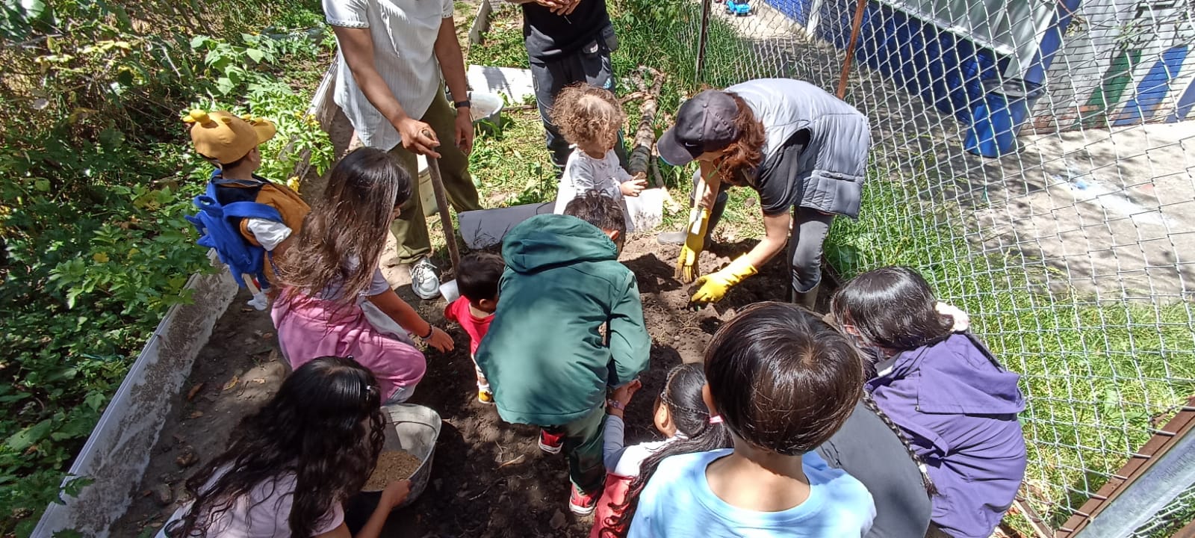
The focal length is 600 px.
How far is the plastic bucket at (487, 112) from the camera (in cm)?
451.2
